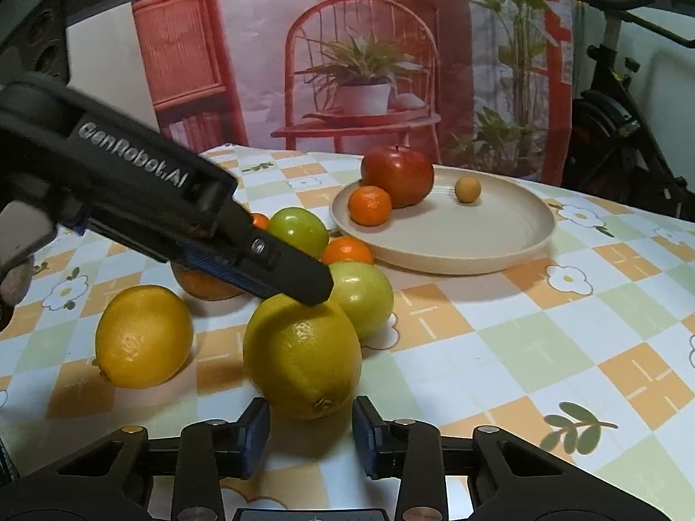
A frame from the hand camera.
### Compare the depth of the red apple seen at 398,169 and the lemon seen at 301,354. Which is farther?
the red apple

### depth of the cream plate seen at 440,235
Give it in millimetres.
305 millimetres

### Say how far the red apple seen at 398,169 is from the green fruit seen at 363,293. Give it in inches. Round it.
7 inches

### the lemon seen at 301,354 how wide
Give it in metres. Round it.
0.05 metres

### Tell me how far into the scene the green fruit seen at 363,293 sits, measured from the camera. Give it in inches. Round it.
8 inches

